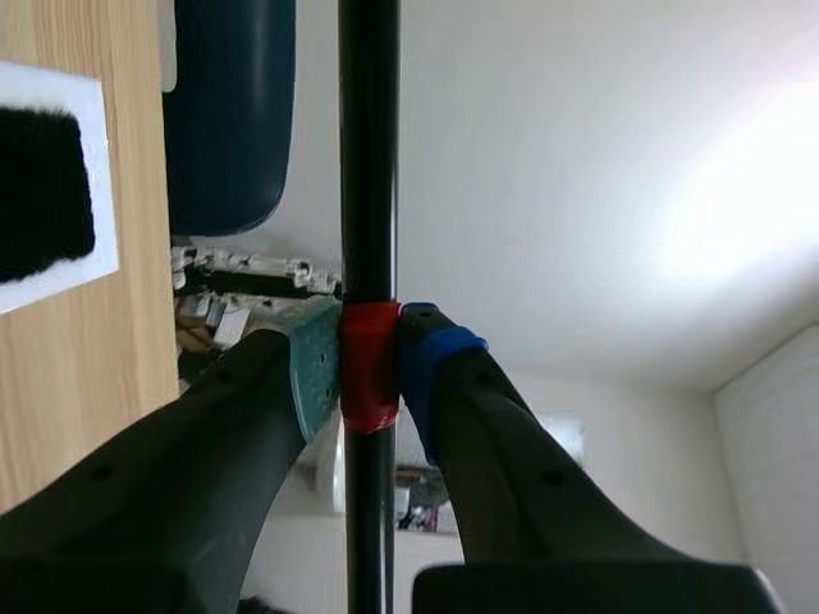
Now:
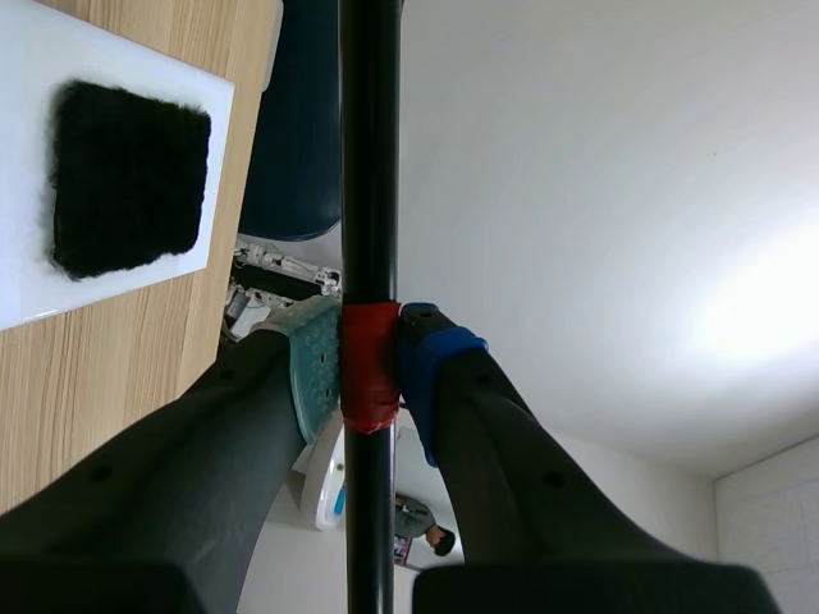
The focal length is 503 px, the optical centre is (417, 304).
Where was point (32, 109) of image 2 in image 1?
out of view
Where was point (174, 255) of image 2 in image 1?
[73, 260]
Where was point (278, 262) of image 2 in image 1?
[245, 263]
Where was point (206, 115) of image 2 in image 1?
[71, 117]
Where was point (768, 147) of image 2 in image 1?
[701, 58]
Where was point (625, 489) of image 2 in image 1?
[627, 418]
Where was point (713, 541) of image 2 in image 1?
[717, 452]
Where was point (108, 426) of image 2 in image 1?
[70, 444]
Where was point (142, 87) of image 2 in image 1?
out of view
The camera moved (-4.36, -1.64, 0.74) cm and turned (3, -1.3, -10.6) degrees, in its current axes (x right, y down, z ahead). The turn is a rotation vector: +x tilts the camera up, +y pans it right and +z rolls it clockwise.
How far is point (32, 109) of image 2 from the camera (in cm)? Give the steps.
Match in image 1: out of view, so can't triangulate
Depth by eye ≈ 16.4 cm
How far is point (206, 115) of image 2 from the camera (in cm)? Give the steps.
Match in image 1: (71, 117)
Lens distortion: small
Without the rotation = (71, 117) rotated by (-3, 1.3, 10.6) degrees = (131, 92)
Disparity in x = 131 - 206 = -75 px
Pixels from centre = 131 - 417 = -286 px
Depth = (focal length * move right - pixels from centre * move ahead) / disparity = (503 * (-4.36) - (-286) * 0.74) / (-75) = (-2193.08 - (-211.64)) / (-75) = -1981.44 / (-75) = 26.4 cm
